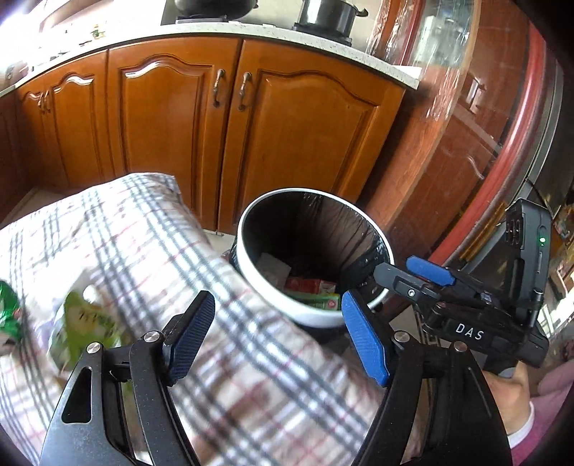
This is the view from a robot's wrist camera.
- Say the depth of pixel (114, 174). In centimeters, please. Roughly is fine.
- 68 cm
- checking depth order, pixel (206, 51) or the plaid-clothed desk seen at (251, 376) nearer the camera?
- the plaid-clothed desk seen at (251, 376)
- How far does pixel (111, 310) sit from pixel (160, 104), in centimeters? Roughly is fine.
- 61 cm
